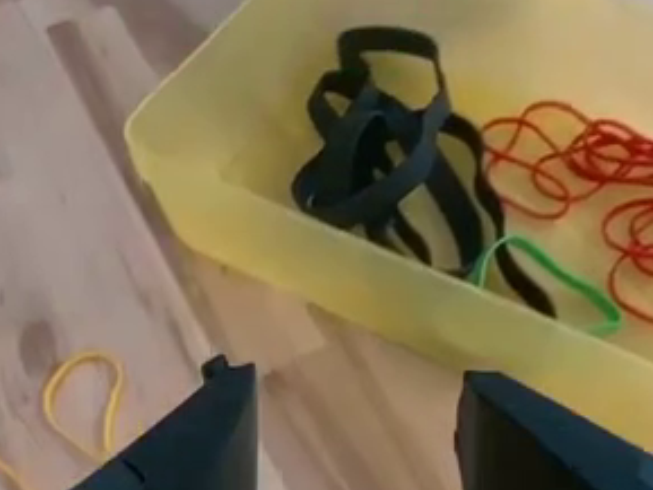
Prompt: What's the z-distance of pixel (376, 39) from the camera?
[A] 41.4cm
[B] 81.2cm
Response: A

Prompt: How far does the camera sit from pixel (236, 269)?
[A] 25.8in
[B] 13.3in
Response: B

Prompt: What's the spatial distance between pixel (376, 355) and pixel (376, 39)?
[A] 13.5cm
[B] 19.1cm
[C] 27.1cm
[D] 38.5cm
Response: B

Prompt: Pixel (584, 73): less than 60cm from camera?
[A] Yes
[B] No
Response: A

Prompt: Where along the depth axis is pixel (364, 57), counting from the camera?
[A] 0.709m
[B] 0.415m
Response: B

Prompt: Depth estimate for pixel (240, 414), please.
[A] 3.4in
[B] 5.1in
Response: A

